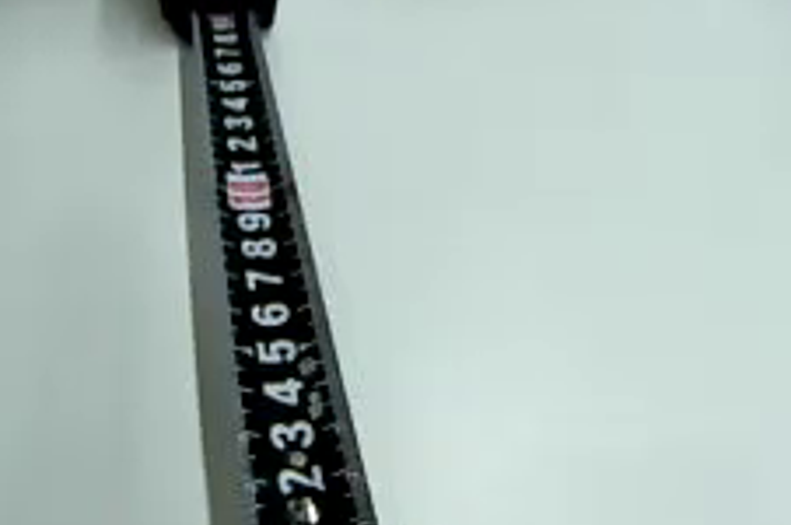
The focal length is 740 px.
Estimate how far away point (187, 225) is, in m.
0.198
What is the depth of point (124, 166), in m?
0.217
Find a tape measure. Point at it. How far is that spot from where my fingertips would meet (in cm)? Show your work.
Where the fingertips would meet: pixel (346, 519), depth ≈ 12.5 cm
Tape measure: pixel (278, 404), depth ≈ 14.4 cm
Ahead = object depth - fingertip depth = 14.4 - 12.5 = 1.9 cm
Right of the fingertips ≈ -1.3 cm
Down from the fingertips ≈ -1.7 cm
Total distance = √(ahead² + right² + down²) = √(1.9² + (-1.3)² + (-1.7)²) = 2.9 cm
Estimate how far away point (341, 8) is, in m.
0.294
